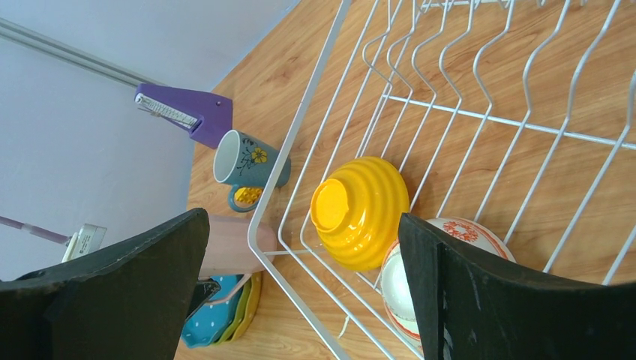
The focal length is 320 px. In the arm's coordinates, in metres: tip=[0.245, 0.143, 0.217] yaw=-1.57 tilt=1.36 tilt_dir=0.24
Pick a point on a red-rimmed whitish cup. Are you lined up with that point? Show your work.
Red-rimmed whitish cup: at (466, 230)
Going straight down, the gripper lands at: (484, 257)
Error right in the picture ~ 0.011 m, after correcting for the viewing angle (in raw pixels, the point is left of the landing spot)
Error up in the picture ~ 0.013 m
Picture right, in the arm's axes = (cos(yaw), sin(yaw)) = (cos(-1.57), sin(-1.57)) = (0.001, -1.000)
Picture up, in the arm's axes = (-sin(yaw), cos(yaw)) = (1.000, 0.001)
Move = error right * picture right + error up * picture up = 0.011 * (0.001, -1.000) + 0.013 * (1.000, 0.001) = (0.013, -0.011) m
Target = tip + move = (0.245, 0.143) + (0.013, -0.011) = (0.258, 0.132) m
Length of the move = sqrt(0.013**2 + (-0.011)**2) = 0.017 m
Lined up (within 0.02 m)? 0.017 < 0.02, so yes
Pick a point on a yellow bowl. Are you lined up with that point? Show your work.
Yellow bowl: at (361, 198)
Going straight down, the gripper lands at: (484, 257)
Error right in the picture ~ -0.078 m
Error up in the picture ~ 0.057 m
Picture right, in the arm's axes = (cos(yaw), sin(yaw)) = (cos(-1.57), sin(-1.57)) = (0.001, -1.000)
Picture up, in the arm's axes = (-sin(yaw), cos(yaw)) = (1.000, 0.001)
Move = error right * picture right + error up * picture up = -0.078 * (0.001, -1.000) + 0.057 * (1.000, 0.001) = (0.057, 0.078) m
Target = tip + move = (0.245, 0.143) + (0.057, 0.078) = (0.302, 0.221) m
Length of the move = sqrt(0.057**2 + 0.078**2) = 0.097 m
Lined up (within 0.02 m)? 0.097 >= 0.02, so no
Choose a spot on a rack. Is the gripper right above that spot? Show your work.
Rack: at (504, 90)
Going straight down, the gripper lands at: (484, 257)
Error right in the picture ~ 0.046 m
Error up in the picture ~ 0.148 m
Picture right, in the arm's axes = (cos(yaw), sin(yaw)) = (cos(-1.57), sin(-1.57)) = (0.001, -1.000)
Picture up, in the arm's axes = (-sin(yaw), cos(yaw)) = (1.000, 0.001)
Move = error right * picture right + error up * picture up = 0.046 * (0.001, -1.000) + 0.148 * (1.000, 0.001) = (0.148, -0.046) m
Target = tip + move = (0.245, 0.143) + (0.148, -0.046) = (0.393, 0.097) m
Length of the move = sqrt(0.148**2 + (-0.046)**2) = 0.155 m
Lined up (within 0.02 m)? 0.155 >= 0.02, so no
